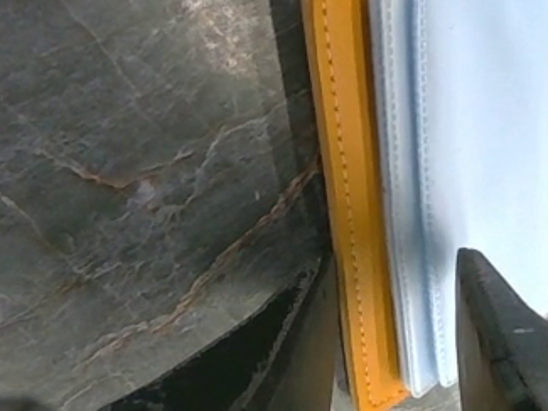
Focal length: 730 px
What depth would a depth sensor at the camera report for point (226,391)? It's 8.2cm away.
Please report the distance between the lens and point (393,117). Estimated at 13.3cm.
Camera-wise, point (361,320) or point (49,16), which is closer? Point (49,16) sits closer.
Need the farther of point (506,356) and point (159,159) from the camera. Point (159,159) lies farther out.
